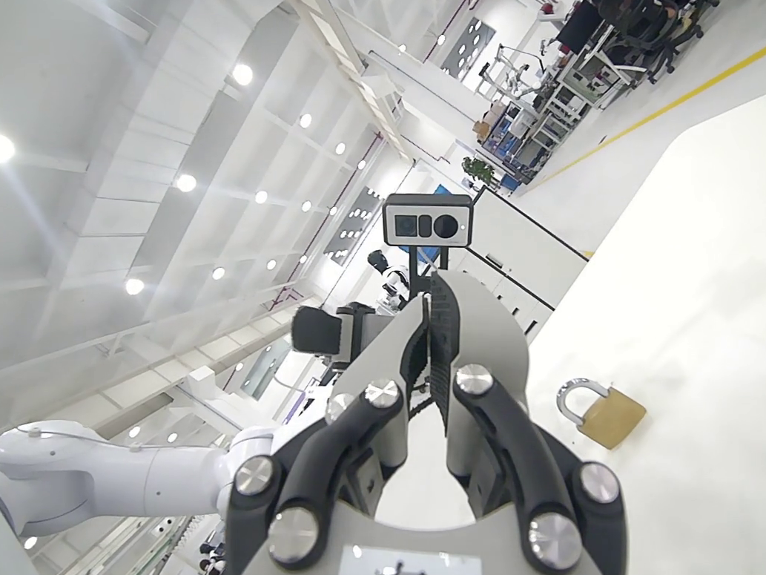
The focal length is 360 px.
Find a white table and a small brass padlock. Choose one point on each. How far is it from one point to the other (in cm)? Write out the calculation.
White table: at (746, 277), depth ≈ 24.7 cm
Small brass padlock: at (613, 424), depth ≈ 26.8 cm
Gap across the image ≈ 14.2 cm
Depth gap = 26.8 - 24.7 = 2.1 cm
Straight-line distance = √(gap across the image² + depth gap²) = √(14.2² + 2.1²) = 14.4 cm
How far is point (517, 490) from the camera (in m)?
0.066
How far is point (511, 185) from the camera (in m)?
5.648
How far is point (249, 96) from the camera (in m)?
3.580
